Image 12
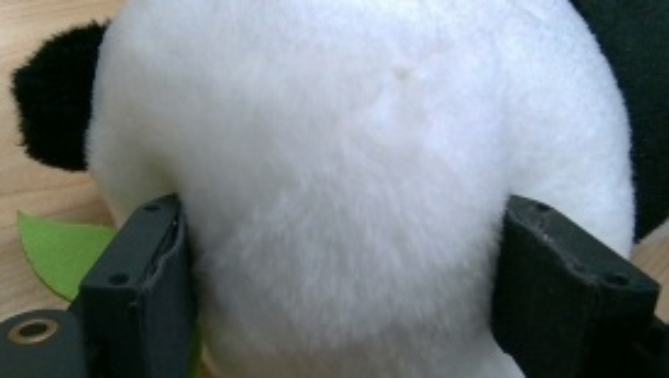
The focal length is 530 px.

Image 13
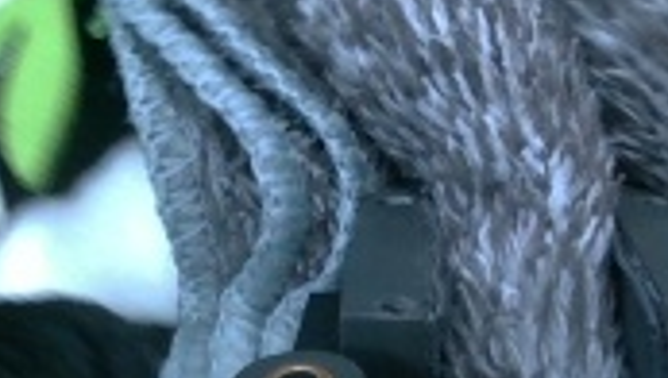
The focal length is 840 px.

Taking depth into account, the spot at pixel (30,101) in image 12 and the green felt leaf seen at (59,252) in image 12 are 3.9 centimetres apart.
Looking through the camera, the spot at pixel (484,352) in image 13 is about 8.2 centimetres away.
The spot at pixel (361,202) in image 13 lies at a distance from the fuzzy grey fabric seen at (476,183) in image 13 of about 1.4 centimetres.
